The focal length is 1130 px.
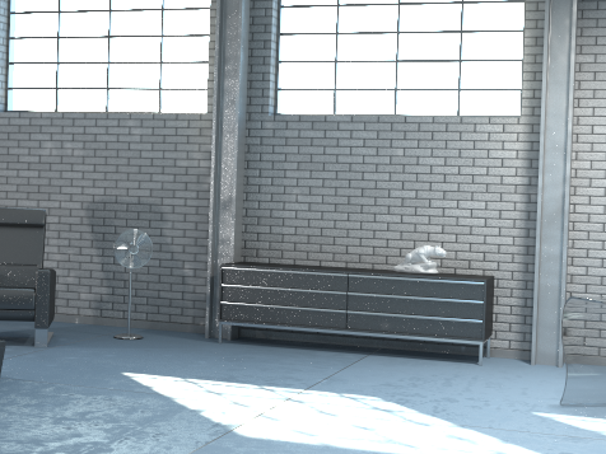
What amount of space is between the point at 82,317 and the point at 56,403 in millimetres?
3975

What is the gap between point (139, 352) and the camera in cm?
891

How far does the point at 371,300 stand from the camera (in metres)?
9.31

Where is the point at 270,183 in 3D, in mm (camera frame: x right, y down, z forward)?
(-292, -387, 10082)

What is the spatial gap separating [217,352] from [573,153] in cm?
332

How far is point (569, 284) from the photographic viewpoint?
9.37 m

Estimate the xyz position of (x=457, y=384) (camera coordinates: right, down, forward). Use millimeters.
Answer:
(1087, 1113, 8070)

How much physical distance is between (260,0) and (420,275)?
2.89m

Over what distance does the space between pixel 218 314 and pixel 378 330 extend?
139cm

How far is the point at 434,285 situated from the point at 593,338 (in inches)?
73.7

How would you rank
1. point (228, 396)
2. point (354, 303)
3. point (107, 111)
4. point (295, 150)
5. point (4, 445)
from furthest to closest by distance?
point (107, 111) > point (295, 150) > point (354, 303) > point (228, 396) > point (4, 445)

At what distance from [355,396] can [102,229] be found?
400 centimetres

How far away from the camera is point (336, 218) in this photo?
9.92 meters

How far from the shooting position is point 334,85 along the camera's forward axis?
33.1 feet

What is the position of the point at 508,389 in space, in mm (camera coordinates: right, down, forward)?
(1421, 1129, 7952)

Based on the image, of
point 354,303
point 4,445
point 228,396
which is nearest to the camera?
point 4,445

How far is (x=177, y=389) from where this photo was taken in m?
7.36

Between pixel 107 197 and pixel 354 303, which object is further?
pixel 107 197

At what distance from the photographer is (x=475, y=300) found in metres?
9.05

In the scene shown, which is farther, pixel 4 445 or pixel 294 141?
pixel 294 141

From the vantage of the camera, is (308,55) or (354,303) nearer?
(354,303)

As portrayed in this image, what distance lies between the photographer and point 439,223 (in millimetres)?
9665

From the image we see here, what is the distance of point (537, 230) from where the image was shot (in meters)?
9.14
